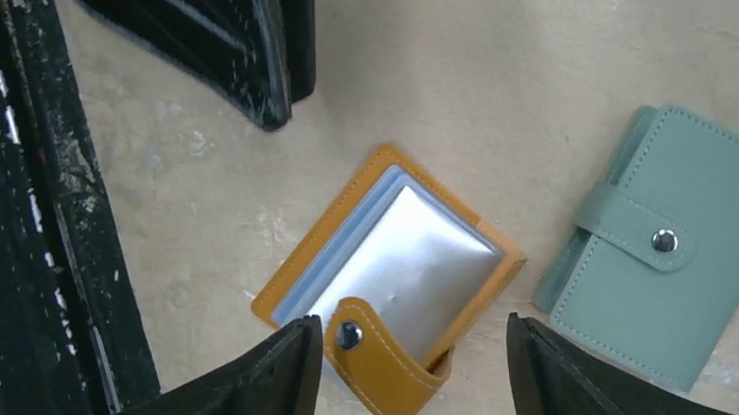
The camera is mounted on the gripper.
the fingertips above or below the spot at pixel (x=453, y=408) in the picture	above
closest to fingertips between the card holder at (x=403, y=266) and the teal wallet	the card holder
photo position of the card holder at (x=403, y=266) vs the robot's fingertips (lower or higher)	higher
